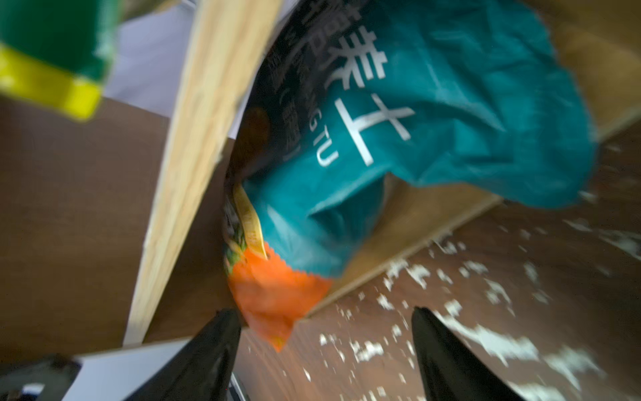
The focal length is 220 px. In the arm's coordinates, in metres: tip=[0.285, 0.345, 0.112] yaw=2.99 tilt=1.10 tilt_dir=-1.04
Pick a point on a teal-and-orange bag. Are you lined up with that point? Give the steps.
Teal-and-orange bag: pixel (433, 104)
Spot straight below the gripper: (443, 306)
Gap right in the picture ≈ 0.047 m (as if seen from straight overhead; perspective puts the point's pixel left of the landing spot)
Gap up in the picture ≈ 0.080 m
Picture right, in the arm's axes = (cos(yaw), sin(yaw)) = (cos(2.99), sin(2.99)) = (-0.989, 0.151)
Picture up, in the arm's axes = (-sin(yaw), cos(yaw)) = (-0.151, -0.989)
Move = gap right × picture right + gap up × picture up = 0.047 × (-0.989, 0.151) + 0.080 × (-0.151, -0.989) = (-0.059, -0.072) m
Target = tip + move = (0.285, 0.345) + (-0.059, -0.072) = (0.226, 0.273) m
Distance to move = √((-0.059)² + (-0.072)²) = 0.093 m
Lined up (within 0.02 m)? 0.093 ≥ 0.02, so no
